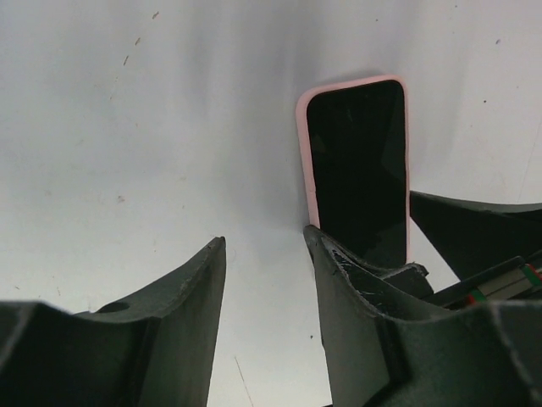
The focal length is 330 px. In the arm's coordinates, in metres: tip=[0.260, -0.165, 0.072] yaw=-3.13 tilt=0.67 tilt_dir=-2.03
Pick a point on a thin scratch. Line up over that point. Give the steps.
Thin scratch: at (238, 366)
Going straight down, the gripper lands at: (233, 204)
Offset right in the image: about 0.000 m
Offset up in the image: about -0.128 m
Image right, in the arm's axes = (cos(yaw), sin(yaw)) = (cos(-3.13), sin(-3.13)) = (-1.000, -0.012)
Image up, in the arm's axes = (-sin(yaw), cos(yaw)) = (0.012, -1.000)
Move = offset right * image right + offset up * image up = 0.000 * (-1.000, -0.012) + (-0.128) * (0.012, -1.000) = (-0.002, 0.128) m
Goal = tip + move = (0.260, -0.165) + (-0.002, 0.128) = (0.258, -0.037) m
Distance to move = sqrt((-0.002)^2 + 0.128^2) = 0.128 m
Already lined up (within 0.02 m)? 0.128 >= 0.02, so no
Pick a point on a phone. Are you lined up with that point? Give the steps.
Phone: at (352, 126)
Going straight down, the gripper lands at: (233, 204)
Offset right in the image: about 0.080 m
Offset up in the image: about 0.045 m
Image right, in the arm's axes = (cos(yaw), sin(yaw)) = (cos(-3.13), sin(-3.13)) = (-1.000, -0.012)
Image up, in the arm's axes = (-sin(yaw), cos(yaw)) = (0.012, -1.000)
Move = offset right * image right + offset up * image up = 0.080 * (-1.000, -0.012) + 0.045 * (0.012, -1.000) = (-0.079, -0.046) m
Goal = tip + move = (0.260, -0.165) + (-0.079, -0.046) = (0.181, -0.211) m
Distance to move = sqrt((-0.079)^2 + (-0.046)^2) = 0.091 m
Lined up (within 0.02 m)? 0.091 >= 0.02, so no
